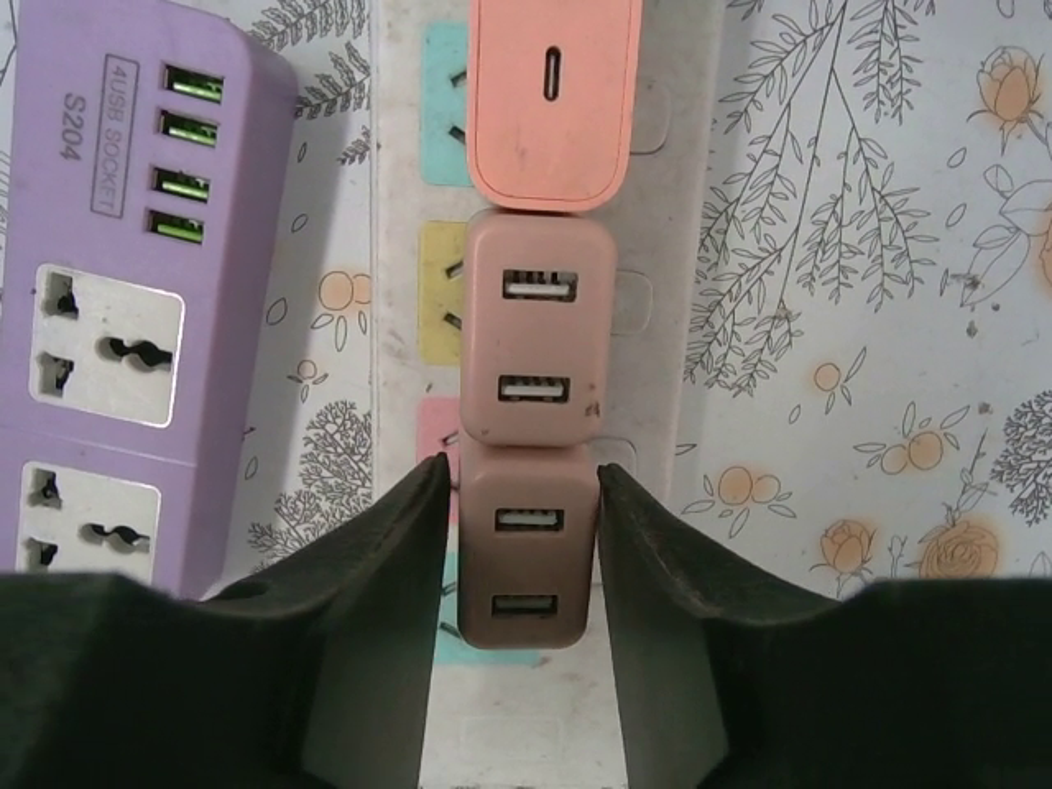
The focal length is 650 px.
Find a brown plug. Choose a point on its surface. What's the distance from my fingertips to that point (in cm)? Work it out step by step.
Where the fingertips would meet: pixel (521, 475), depth ≈ 14.9 cm
Brown plug: pixel (526, 576), depth ≈ 12.2 cm
Forward = object depth - fingertip depth = 12.2 - 14.9 = -2.7 cm
Right of the fingertips ≈ 0.1 cm
Down from the fingertips ≈ 1.6 cm
Total distance = √(forward² + right² + down²) = √((-2.7)² + 0.1² + 1.6²) = 3.1 cm
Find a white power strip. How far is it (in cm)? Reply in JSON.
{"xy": [678, 216], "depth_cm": 15.2}
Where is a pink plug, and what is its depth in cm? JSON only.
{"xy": [523, 337], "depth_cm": 11.0}
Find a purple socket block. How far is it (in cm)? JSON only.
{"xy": [115, 329], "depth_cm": 15.1}
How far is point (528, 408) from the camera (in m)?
0.114
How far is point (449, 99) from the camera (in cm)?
14.1
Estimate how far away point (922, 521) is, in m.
0.208
